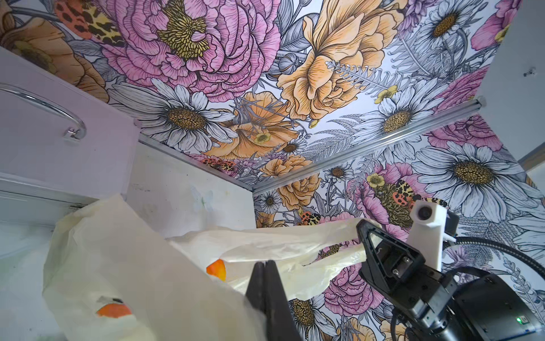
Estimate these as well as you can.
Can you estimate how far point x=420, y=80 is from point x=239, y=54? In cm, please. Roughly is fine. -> ~55cm
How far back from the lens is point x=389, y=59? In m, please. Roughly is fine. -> Close to 0.50m.
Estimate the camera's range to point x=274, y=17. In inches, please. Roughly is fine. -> 15in, roughly.
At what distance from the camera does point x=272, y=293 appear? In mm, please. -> Looks like 67mm.
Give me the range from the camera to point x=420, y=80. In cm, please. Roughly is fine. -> 57cm or so.
